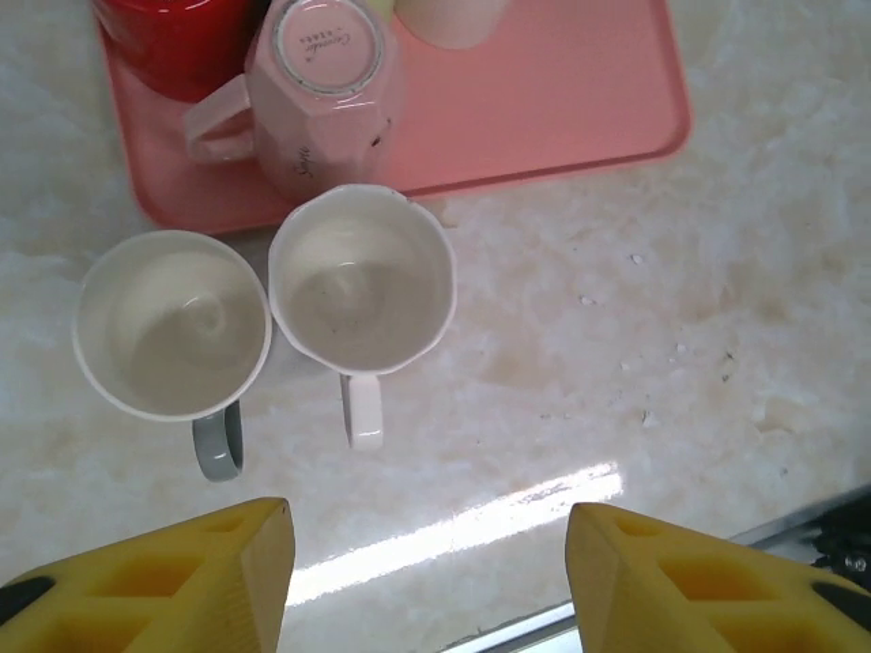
Input: Of the two ends of the x-interval covering the white handle near (361, 391) and the grey handle near (219, 448), which, left or right, is set by the white handle near (361, 391)?
Output: right
Input: Turned a quarter turn counterclockwise, would the white handle near (361, 391) sit above the grey handle near (219, 448) in the picture?
Output: yes
